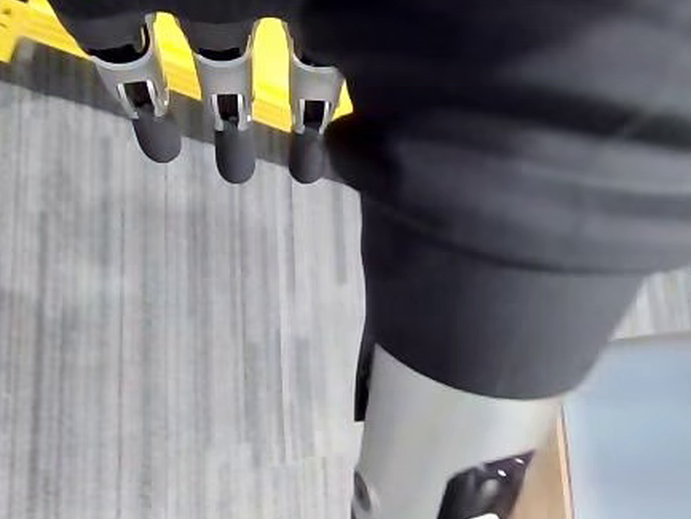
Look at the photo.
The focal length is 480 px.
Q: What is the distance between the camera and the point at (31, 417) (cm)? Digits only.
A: 50.6
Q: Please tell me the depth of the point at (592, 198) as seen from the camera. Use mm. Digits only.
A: 63
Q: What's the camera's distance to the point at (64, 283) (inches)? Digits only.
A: 21.4
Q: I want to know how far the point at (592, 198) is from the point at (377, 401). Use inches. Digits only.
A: 2.2
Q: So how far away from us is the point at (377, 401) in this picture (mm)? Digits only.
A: 99
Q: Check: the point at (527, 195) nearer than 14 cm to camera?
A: yes
